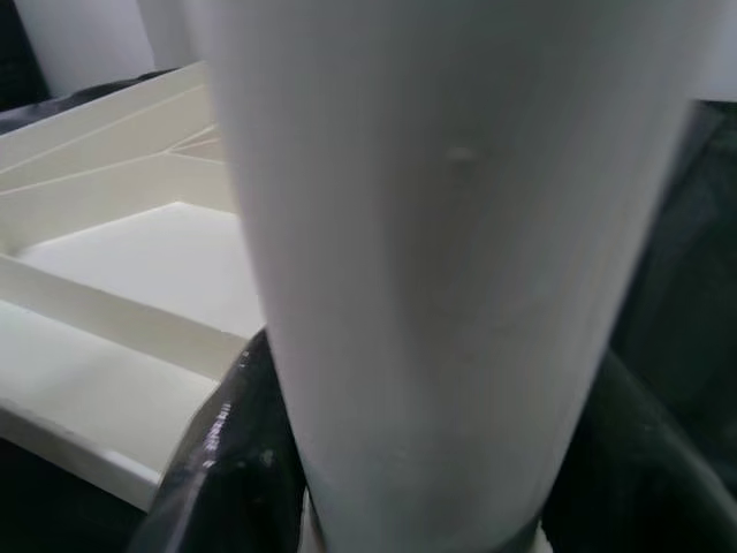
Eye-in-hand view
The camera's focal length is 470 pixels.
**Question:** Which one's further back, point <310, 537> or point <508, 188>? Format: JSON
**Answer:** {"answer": "point <310, 537>"}

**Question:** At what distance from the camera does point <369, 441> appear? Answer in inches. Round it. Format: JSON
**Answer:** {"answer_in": 2}

